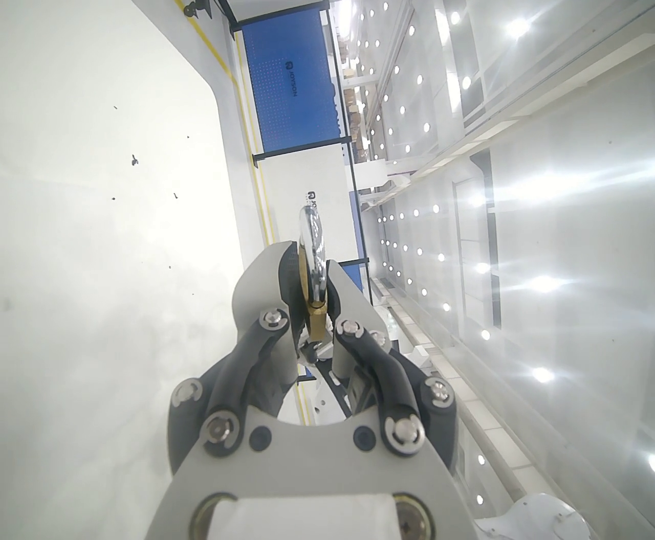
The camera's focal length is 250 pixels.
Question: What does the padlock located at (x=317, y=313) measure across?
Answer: ~1.2 cm

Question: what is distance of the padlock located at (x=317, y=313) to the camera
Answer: ~11.2 cm

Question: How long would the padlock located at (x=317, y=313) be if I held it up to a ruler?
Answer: ~6.7 cm

